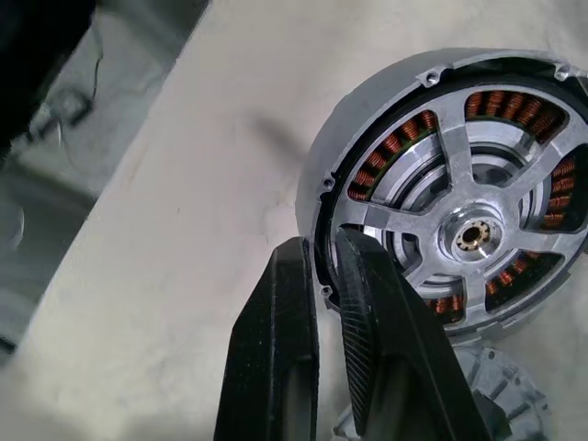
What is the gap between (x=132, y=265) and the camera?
0.16 m

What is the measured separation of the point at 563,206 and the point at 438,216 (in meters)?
0.04

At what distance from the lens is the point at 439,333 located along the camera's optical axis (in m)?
0.06

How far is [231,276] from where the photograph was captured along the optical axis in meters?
0.17

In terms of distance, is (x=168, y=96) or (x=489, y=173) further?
(x=168, y=96)

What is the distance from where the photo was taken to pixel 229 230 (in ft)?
0.55

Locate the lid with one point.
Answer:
(440, 216)

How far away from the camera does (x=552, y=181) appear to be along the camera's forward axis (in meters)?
0.11

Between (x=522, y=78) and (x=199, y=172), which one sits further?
(x=199, y=172)

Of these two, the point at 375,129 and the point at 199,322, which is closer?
the point at 375,129

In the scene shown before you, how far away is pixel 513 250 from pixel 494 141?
35mm

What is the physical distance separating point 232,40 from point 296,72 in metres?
0.03

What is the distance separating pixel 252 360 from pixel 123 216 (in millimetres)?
129

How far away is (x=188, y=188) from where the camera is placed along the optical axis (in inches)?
6.55

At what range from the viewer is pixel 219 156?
0.17 metres

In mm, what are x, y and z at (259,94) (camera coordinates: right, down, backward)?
(-14, -58, -169)

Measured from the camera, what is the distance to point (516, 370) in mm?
154

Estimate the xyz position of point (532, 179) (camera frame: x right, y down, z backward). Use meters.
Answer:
(0.070, -0.012, -0.104)
